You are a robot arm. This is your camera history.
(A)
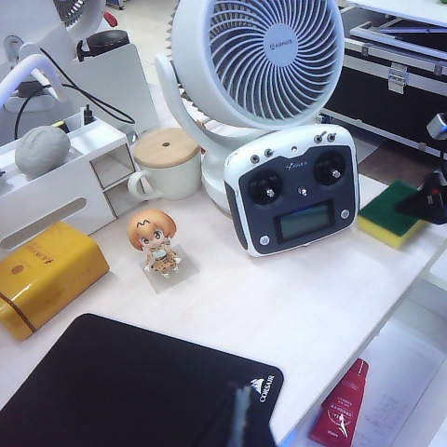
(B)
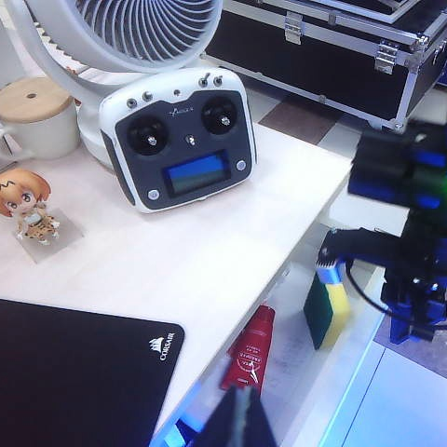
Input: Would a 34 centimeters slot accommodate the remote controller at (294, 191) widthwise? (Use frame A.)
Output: Yes
